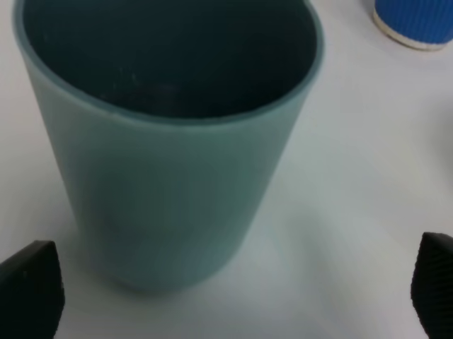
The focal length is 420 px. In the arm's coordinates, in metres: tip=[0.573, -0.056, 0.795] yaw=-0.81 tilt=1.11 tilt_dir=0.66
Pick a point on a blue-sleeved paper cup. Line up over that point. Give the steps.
Blue-sleeved paper cup: pixel (419, 24)
Going straight down, the gripper lands at: (214, 336)
Offset right in the picture ≈ 0.130 m
Offset up in the picture ≈ 0.203 m
Picture right, in the arm's axes = (cos(yaw), sin(yaw)) = (cos(-0.81), sin(-0.81)) = (0.689, -0.724)
Picture up, in the arm's axes = (-sin(yaw), cos(yaw)) = (0.724, 0.689)
Move = offset right × picture right + offset up × picture up = 0.130 × (0.689, -0.724) + 0.203 × (0.724, 0.689) = (0.237, 0.046) m
New position = tip + move = (0.573, -0.056) + (0.237, 0.046) = (0.810, -0.010) m
Length of the move = √(0.237² + 0.046²) = 0.241 m
Lined up before the move (within 0.02 m)? 0.241 ≥ 0.02, so no
